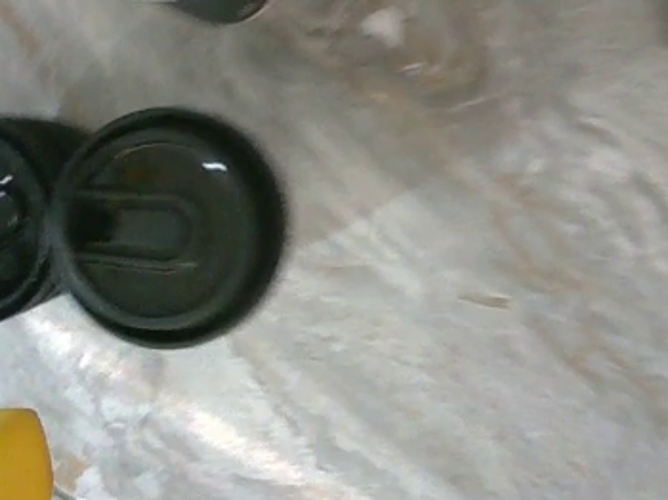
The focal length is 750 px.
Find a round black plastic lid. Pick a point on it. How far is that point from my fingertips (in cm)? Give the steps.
Where the fingertips would meet: at (369, 441), depth ≈ 9.3 cm
Round black plastic lid: at (170, 214), depth ≈ 26.1 cm
Forward = object depth - fingertip depth = 26.1 - 9.3 = 16.8 cm
Right of the fingertips ≈ -6.8 cm
Down from the fingertips ≈ -1.6 cm
Straight-line distance = √(forward² + right² + down²) = √(16.8² + (-6.8)² + (-1.6)²) = 18.2 cm
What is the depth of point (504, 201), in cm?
37.5
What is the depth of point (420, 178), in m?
0.38
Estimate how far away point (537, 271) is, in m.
0.37
